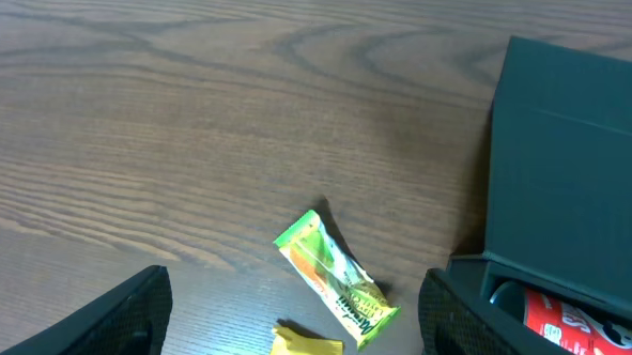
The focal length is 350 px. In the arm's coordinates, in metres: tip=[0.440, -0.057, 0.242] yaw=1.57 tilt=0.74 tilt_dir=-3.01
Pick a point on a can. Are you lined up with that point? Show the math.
Can: pixel (587, 335)
Spot straight below the gripper: (321, 270)
Error right in the picture ≈ 0.177 m
Error up in the picture ≈ -0.040 m
Picture right, in the arm's axes = (cos(yaw), sin(yaw)) = (cos(1.57), sin(1.57)) = (0.001, 1.000)
Picture up, in the arm's axes = (-sin(yaw), cos(yaw)) = (-1.000, 0.001)
Move = error right * picture right + error up * picture up = 0.177 * (0.001, 1.000) + (-0.040) * (-1.000, 0.001) = (0.040, 0.177) m
Goal = tip + move = (0.440, -0.057) + (0.040, 0.177) = (0.480, 0.120) m
Distance to move = sqrt(0.040^2 + 0.177^2) = 0.181 m
Lined up (within 0.02 m)? 0.181 >= 0.02, so no
